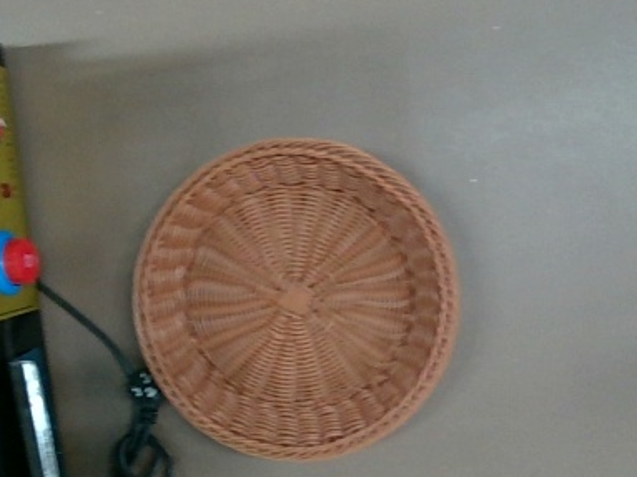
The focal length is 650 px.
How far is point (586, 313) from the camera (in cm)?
62.6
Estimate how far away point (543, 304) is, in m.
0.627
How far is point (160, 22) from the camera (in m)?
0.606
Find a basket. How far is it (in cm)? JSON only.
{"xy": [296, 281], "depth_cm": 61.7}
